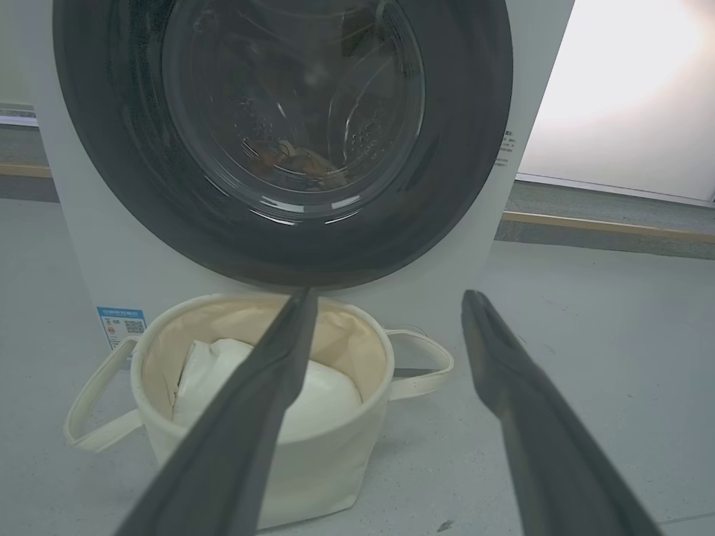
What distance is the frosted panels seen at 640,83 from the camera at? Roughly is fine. 131 cm.
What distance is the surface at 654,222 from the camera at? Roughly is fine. 138 cm.
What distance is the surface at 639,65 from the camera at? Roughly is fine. 127 cm.
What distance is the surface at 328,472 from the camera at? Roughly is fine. 46 cm.
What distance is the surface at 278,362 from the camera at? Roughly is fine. 8 cm.
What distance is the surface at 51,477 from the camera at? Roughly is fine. 54 cm.
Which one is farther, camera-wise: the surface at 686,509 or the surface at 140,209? The surface at 686,509.
